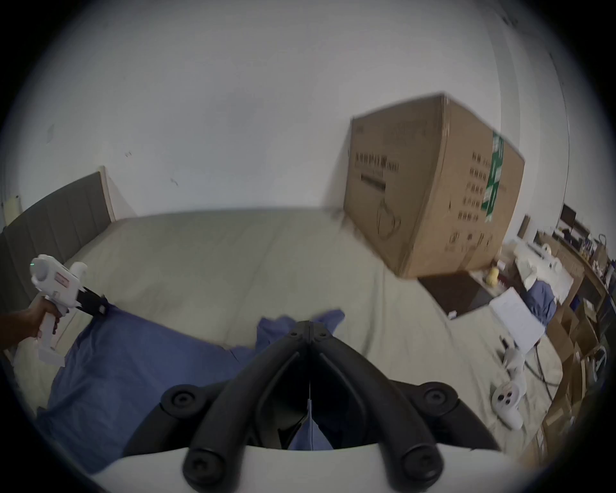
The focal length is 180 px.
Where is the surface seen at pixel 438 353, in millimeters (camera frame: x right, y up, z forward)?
(251, -205, 253)

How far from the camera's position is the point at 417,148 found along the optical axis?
1.167 ft

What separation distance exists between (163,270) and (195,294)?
0.554 feet

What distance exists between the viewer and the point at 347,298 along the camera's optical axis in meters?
0.388

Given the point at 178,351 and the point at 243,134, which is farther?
the point at 243,134

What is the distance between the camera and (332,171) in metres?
0.883

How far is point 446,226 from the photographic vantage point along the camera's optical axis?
0.382m

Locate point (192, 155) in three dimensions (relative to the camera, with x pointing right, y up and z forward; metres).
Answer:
(-0.583, 0.462, 0.725)

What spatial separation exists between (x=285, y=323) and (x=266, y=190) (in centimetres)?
73.6

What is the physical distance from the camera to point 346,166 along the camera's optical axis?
878 mm

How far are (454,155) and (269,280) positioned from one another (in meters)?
0.529

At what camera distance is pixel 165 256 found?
47.2 cm

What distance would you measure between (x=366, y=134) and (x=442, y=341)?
74.6 centimetres

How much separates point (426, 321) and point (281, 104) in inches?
38.47

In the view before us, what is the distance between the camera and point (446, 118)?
0.814ft

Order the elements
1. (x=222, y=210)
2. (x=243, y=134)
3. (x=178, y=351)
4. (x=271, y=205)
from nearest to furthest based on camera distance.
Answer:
(x=178, y=351) < (x=243, y=134) < (x=222, y=210) < (x=271, y=205)

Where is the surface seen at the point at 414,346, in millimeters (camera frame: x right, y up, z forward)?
(201, -189, 275)

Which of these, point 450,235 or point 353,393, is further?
point 450,235

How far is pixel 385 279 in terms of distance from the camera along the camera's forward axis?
1.486 feet

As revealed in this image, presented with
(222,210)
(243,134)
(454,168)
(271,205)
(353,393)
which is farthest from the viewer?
(271,205)

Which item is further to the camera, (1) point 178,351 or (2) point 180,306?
(2) point 180,306

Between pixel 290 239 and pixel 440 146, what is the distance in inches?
20.15

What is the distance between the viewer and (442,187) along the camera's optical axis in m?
0.328
